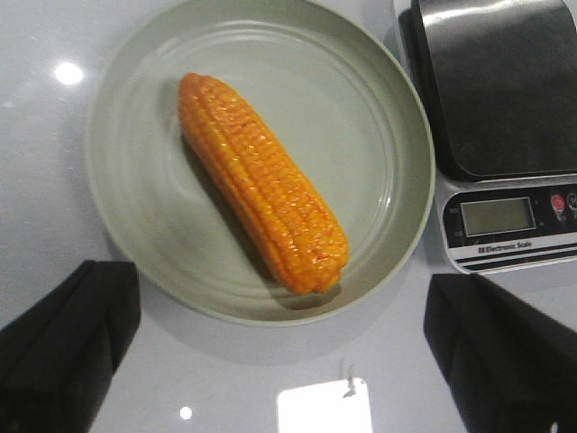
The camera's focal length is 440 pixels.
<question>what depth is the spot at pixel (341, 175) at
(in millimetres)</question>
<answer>It's roughly 274 millimetres from the lens.</answer>
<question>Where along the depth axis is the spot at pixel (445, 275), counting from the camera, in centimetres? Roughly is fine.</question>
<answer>Estimated at 10 centimetres.</answer>
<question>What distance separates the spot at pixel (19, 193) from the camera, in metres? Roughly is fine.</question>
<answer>Maybe 0.22 metres.</answer>
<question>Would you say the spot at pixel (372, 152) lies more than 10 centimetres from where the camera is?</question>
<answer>yes</answer>
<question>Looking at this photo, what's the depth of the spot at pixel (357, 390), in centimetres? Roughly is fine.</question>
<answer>25 centimetres, roughly.</answer>
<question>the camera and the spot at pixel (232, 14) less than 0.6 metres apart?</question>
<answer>yes</answer>
